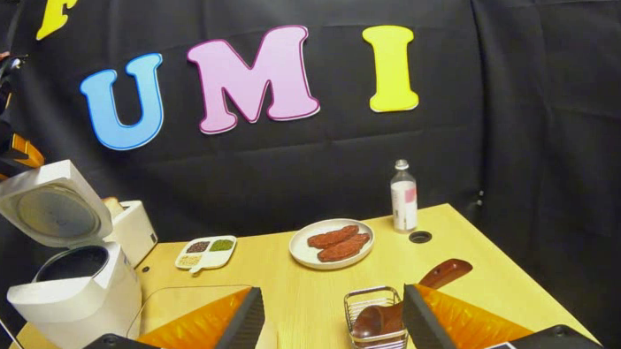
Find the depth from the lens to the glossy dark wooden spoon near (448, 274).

The picture puts the glossy dark wooden spoon near (448, 274) at a depth of 253 millimetres.

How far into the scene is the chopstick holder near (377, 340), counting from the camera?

The camera is separated from the chopstick holder near (377, 340) by 282 millimetres.

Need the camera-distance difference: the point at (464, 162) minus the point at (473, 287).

In this image, the point at (464, 162) is behind the point at (473, 287) by roughly 486 millimetres.

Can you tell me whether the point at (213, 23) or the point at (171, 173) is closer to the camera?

Comparing the point at (213, 23) with the point at (171, 173), the nearer to the camera is the point at (213, 23).

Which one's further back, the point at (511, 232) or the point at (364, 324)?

Between the point at (511, 232) and the point at (364, 324), the more distant from the lens is the point at (511, 232).

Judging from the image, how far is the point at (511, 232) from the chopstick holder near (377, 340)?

The real-world distance between the point at (511, 232) and the chopstick holder near (377, 340) is approximately 841 millimetres.

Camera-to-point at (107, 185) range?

The depth of the point at (107, 185) is 780 millimetres.

